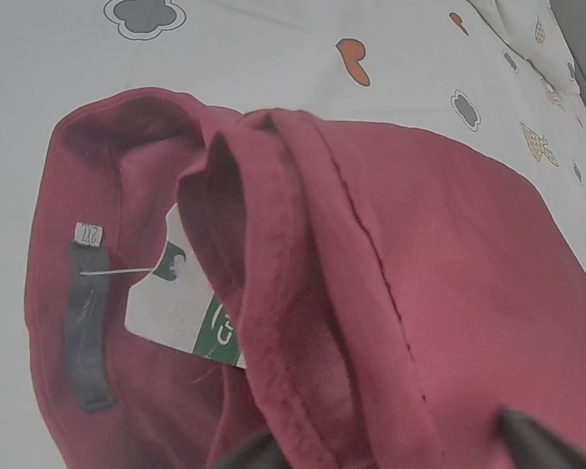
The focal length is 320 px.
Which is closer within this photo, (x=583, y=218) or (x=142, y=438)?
(x=142, y=438)

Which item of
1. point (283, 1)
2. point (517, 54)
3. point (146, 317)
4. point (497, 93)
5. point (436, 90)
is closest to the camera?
point (146, 317)

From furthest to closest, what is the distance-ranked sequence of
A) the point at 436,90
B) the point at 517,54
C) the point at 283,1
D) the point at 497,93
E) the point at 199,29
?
the point at 517,54
the point at 497,93
the point at 436,90
the point at 283,1
the point at 199,29

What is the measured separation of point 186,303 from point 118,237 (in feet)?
0.12

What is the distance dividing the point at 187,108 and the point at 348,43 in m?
0.17

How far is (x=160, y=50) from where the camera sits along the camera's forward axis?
165mm

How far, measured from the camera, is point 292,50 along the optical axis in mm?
202

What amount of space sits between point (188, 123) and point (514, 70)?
1.700 ft

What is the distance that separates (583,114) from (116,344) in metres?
1.03

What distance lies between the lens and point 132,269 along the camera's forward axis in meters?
0.11

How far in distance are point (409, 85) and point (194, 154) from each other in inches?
7.75

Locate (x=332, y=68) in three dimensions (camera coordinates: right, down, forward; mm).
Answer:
(22, -117, 212)

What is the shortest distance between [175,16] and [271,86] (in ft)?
0.25

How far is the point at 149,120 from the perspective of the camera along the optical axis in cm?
12.2

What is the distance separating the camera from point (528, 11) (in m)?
0.38

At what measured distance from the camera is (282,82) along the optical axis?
190 millimetres

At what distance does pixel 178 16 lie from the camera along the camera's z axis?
6.92 inches

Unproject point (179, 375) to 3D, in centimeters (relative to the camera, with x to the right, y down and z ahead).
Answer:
(-4.5, 5.1, 11.6)

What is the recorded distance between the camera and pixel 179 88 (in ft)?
0.53

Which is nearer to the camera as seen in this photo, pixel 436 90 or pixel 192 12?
pixel 192 12

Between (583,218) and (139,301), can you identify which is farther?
(583,218)

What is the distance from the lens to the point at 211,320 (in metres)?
0.11

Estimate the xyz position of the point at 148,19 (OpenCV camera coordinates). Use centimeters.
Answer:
(-9.1, -12.1, 16.7)
